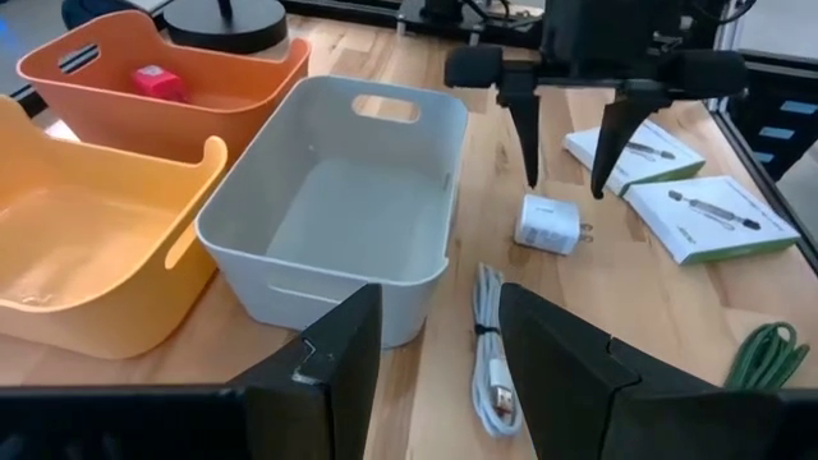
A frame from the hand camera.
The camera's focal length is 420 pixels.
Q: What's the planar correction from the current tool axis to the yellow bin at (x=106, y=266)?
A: left 8.9in, down 2.5in
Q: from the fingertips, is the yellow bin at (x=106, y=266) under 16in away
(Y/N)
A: Y
